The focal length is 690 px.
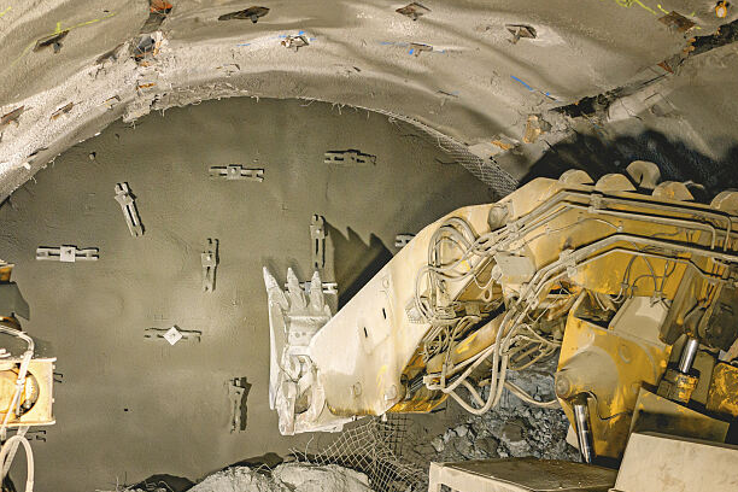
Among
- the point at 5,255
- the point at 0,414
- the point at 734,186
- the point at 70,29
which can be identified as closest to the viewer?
the point at 0,414

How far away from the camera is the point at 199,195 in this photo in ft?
24.4

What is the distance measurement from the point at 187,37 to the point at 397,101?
297 centimetres

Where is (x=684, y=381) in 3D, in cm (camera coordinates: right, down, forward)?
(187, 82, 409)

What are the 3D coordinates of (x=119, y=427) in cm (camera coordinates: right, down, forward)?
(-260, 190, 692)

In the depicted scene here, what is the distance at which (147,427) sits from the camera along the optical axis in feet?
23.0

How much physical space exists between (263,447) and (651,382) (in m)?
4.50

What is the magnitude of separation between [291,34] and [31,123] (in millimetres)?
2164

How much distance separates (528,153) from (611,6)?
323 centimetres

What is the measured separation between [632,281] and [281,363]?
4.10 m

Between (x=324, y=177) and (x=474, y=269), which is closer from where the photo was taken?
(x=474, y=269)

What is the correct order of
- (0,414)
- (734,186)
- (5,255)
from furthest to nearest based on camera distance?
1. (5,255)
2. (734,186)
3. (0,414)

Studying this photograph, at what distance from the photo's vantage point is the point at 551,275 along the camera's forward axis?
3917 millimetres

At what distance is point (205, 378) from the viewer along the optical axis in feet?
23.8

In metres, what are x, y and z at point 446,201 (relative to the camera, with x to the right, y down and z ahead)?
(0.94, -0.50, 8.50)

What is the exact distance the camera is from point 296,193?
7.81m

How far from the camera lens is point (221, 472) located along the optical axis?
23.2 feet

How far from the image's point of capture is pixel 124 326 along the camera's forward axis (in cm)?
701

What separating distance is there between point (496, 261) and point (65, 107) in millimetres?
3713

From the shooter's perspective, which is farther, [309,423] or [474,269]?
[309,423]

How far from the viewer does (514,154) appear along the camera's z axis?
8013mm

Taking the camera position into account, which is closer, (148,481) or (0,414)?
(0,414)

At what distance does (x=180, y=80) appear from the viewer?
6.51 meters
